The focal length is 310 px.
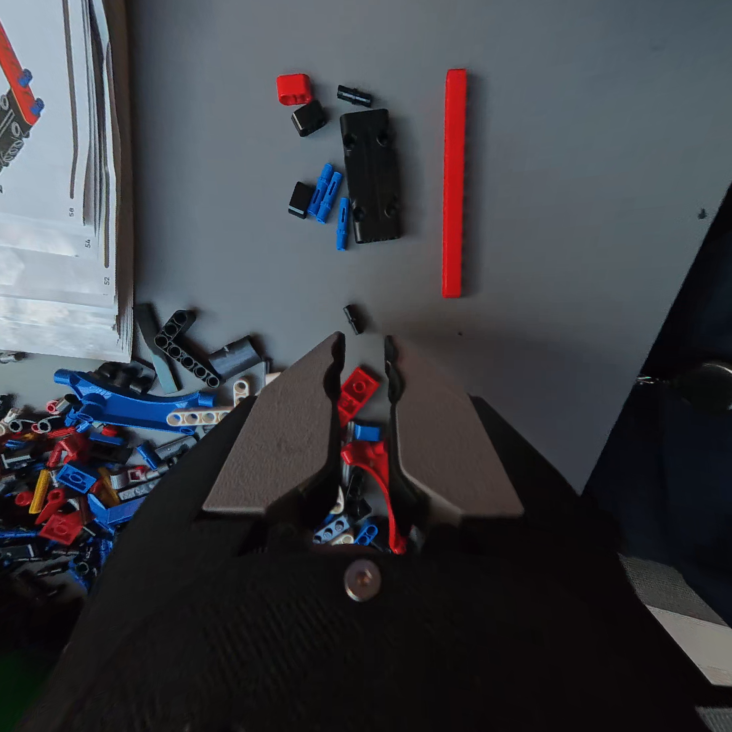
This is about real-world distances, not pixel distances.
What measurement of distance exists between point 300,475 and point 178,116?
18.0 cm

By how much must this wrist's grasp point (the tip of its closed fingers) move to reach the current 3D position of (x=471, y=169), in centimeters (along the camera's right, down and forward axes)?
(5.4, -8.4, 0.2)

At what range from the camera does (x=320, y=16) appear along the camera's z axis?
142mm

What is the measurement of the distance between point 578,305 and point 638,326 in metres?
0.037

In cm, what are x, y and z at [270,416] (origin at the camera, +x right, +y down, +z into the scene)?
(-2.7, 1.4, 8.7)

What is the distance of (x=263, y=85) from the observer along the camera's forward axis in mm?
146

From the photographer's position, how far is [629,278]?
6.54 inches

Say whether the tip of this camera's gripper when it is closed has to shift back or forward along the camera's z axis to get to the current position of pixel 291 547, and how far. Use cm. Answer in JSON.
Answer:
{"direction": "back", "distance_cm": 9.5}

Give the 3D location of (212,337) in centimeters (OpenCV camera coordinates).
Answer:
(-8.3, -1.5, 16.6)

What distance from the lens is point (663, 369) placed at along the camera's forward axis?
0.199m

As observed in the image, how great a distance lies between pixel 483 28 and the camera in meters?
0.144

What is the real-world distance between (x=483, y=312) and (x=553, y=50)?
0.126 meters

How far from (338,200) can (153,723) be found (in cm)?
17.5

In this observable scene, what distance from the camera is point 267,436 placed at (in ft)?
0.266

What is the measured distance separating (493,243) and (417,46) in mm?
98

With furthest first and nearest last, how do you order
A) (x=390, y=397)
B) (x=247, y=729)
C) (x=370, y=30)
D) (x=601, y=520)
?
(x=601, y=520), (x=370, y=30), (x=390, y=397), (x=247, y=729)

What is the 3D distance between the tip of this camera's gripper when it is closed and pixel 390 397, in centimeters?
4.9

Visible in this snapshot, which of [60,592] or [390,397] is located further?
[60,592]

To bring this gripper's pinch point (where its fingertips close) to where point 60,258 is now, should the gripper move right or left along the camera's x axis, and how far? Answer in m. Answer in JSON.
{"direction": "left", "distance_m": 0.145}

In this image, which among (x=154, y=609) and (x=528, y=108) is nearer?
(x=154, y=609)

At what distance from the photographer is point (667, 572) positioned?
100.7 cm

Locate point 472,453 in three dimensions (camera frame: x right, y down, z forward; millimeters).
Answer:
(27, 22, 77)

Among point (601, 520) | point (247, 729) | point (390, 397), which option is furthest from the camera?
point (601, 520)

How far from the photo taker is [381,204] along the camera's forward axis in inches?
5.89

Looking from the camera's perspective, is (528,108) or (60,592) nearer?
(528,108)

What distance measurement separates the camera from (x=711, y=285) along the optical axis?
0.578 ft
